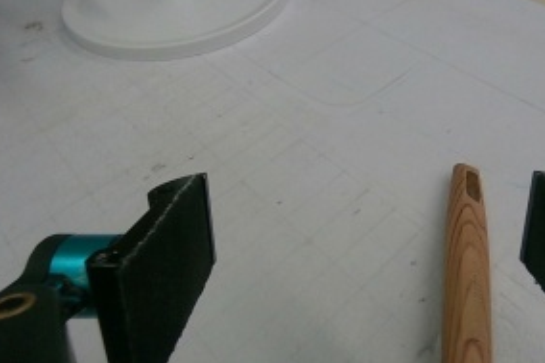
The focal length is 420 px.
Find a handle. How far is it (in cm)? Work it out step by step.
Pixel: (469, 277)
Opposite edges: (444, 287), (490, 287)
Size in pixels = 490 - 444 = 46 px
True size ≈ 2.0 cm
Depth = focal length · true size / size in pixels = 420 · 2.0 / 46 = 18.3 cm
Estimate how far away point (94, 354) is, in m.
0.18
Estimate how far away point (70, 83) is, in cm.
31.4
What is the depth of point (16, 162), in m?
0.26
